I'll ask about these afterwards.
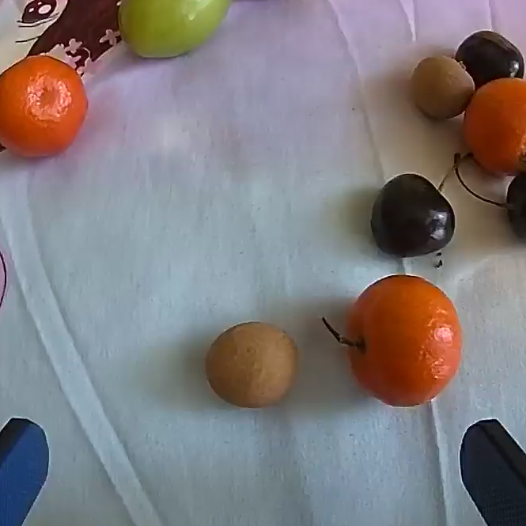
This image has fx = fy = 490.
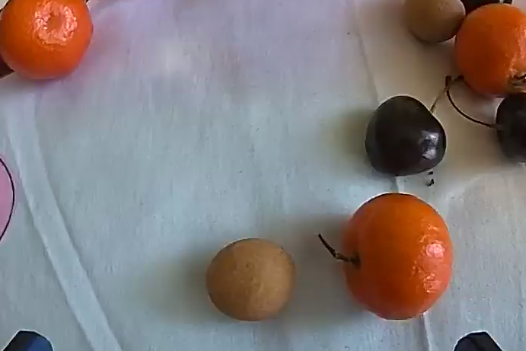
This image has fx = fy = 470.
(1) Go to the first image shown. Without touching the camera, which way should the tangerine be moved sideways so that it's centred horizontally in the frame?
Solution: right
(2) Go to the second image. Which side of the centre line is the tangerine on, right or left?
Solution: left
